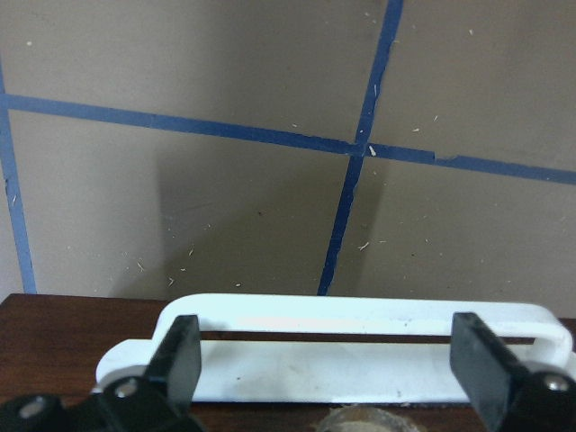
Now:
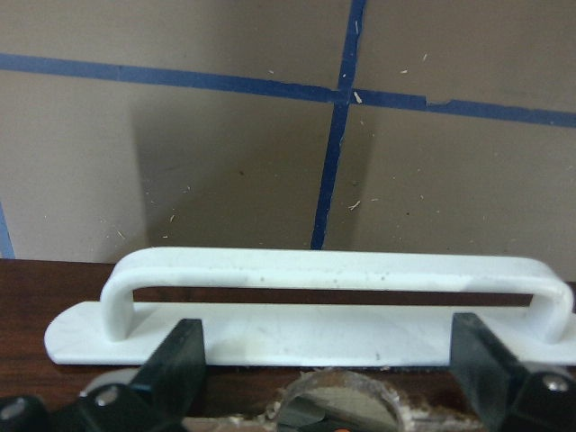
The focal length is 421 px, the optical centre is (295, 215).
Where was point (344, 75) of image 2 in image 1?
[361, 130]
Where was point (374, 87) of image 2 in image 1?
[388, 142]
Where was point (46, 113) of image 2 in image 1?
[79, 154]
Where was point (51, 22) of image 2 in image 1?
[92, 73]
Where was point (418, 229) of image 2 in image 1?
[422, 269]
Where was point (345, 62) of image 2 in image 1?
[362, 119]
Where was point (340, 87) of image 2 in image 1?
[357, 141]
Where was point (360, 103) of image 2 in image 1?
[374, 155]
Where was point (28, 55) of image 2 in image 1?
[67, 101]
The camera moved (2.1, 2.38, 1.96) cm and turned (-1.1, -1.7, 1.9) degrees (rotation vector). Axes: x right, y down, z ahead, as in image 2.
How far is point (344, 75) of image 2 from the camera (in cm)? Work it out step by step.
In image 1: (361, 130)
Lens distortion: small
Corrected for the turn = (361, 130) rotated by (1.1, 1.7, -1.9) degrees = (371, 119)
Parallax in y = 119 − 75 = 44 px
Pixels from centre = 119 − 215 = -96 px
Depth = (focal length × move down − pixels from centre × move ahead) / parallax = (421 × 2.38 − (-96) × 1.96) / 44 = (1001.98 − (-188.16)) / 44 = 1190.14 / 44 = 27.0 cm
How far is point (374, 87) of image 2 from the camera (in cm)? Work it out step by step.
In image 1: (388, 142)
Lens distortion: small
Corrected for the turn = (388, 142) rotated by (1.1, 1.7, -1.9) degrees = (399, 130)
Parallax in y = 130 − 87 = 43 px
Pixels from centre = 130 − 215 = -85 px
Depth = (focal length × move down − pixels from centre × move ahead) / parallax = (421 × 2.38 − (-85) × 1.96) / 43 = (1001.98 − (-166.6)) / 43 = 1168.58 / 43 = 27.2 cm
